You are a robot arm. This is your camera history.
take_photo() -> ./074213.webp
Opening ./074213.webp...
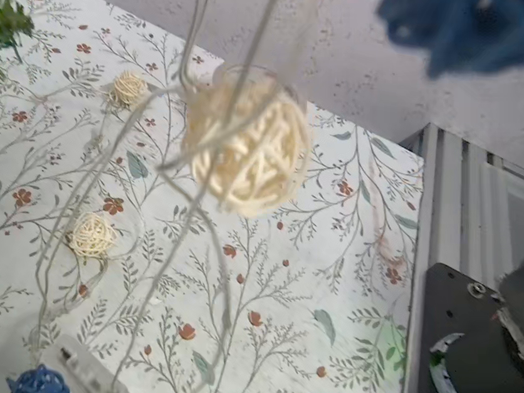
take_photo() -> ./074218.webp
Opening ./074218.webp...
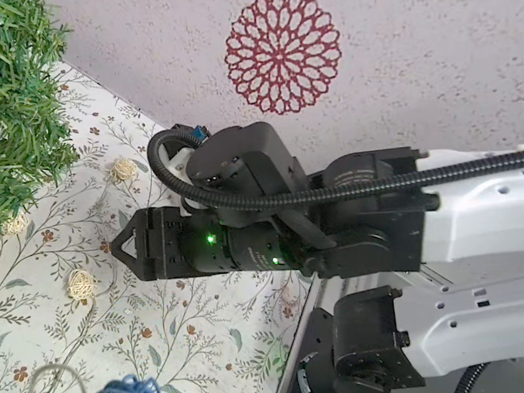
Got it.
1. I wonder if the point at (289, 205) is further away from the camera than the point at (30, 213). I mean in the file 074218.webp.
Nope.
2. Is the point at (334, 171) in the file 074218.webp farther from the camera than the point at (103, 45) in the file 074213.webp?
Nope.
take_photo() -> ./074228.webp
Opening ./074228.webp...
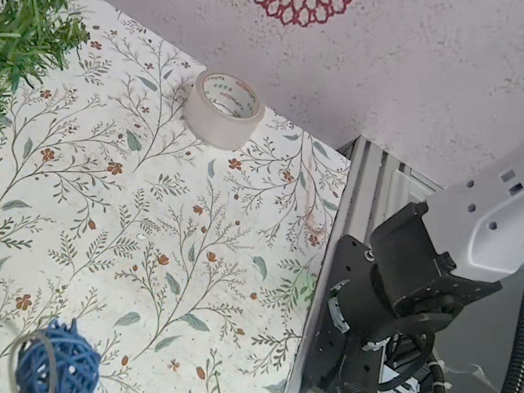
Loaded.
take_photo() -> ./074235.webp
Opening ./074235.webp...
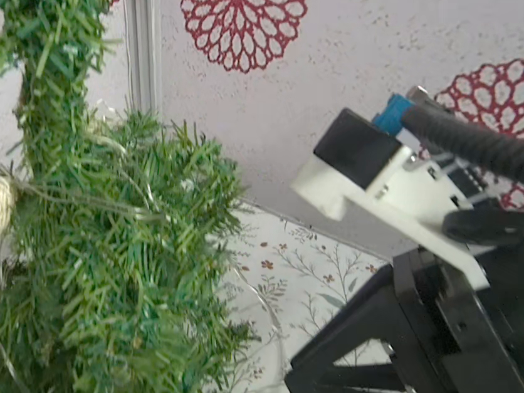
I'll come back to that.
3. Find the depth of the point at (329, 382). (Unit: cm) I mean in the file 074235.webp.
23.9 cm.
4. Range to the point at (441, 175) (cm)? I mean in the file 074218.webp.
31.2 cm.
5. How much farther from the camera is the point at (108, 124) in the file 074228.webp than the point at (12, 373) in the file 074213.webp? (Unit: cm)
24.6 cm.
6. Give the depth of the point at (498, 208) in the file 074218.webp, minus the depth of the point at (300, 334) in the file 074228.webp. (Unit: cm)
-13.9 cm.
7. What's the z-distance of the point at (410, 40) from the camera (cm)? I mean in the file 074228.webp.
63.9 cm.
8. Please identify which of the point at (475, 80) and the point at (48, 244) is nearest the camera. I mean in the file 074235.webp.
The point at (48, 244).
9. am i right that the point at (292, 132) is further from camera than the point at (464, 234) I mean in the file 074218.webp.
Yep.
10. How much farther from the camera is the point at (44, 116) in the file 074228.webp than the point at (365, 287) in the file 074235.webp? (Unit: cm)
20.3 cm.
